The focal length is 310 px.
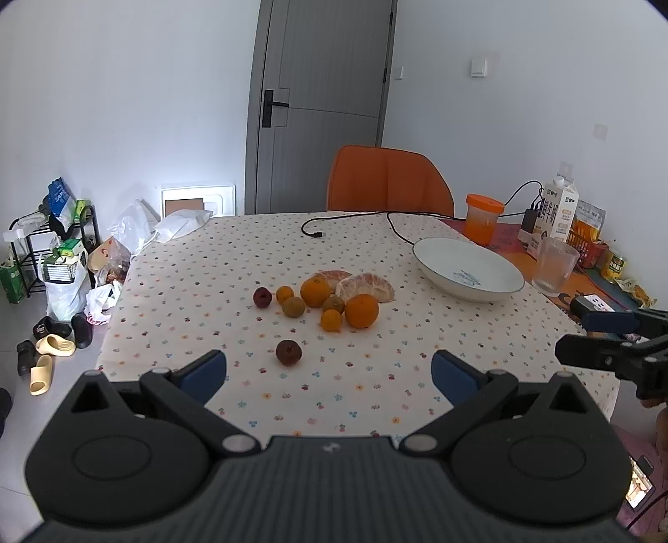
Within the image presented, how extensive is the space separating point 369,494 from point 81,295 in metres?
1.874

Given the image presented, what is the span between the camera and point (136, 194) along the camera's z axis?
5.220 ft

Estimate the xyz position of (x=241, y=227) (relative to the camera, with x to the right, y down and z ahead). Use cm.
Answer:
(-18.9, -10.9, 63.5)

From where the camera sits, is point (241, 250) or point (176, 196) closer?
point (241, 250)

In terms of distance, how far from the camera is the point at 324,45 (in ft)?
4.990

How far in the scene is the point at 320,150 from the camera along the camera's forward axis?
1.872 metres

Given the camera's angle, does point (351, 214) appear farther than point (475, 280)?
Yes

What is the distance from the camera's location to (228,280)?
0.442m

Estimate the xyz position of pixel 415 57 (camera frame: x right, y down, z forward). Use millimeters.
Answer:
(503, -1310, 1451)

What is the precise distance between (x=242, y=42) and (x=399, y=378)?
191.7 cm

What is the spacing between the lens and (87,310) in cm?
129.0

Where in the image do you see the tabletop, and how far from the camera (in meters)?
(376, 234), 0.670 meters

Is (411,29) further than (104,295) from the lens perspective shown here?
Yes

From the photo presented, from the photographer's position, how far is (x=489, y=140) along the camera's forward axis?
1.126 meters

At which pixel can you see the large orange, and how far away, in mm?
(361, 311), 362 mm

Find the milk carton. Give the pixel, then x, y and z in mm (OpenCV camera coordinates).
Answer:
[557, 209], at (548, -167, 589)

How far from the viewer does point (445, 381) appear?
0.123m

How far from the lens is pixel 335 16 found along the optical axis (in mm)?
1431

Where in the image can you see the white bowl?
(434,261)

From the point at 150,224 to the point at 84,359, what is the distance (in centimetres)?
82.9

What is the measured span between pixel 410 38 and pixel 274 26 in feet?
2.729
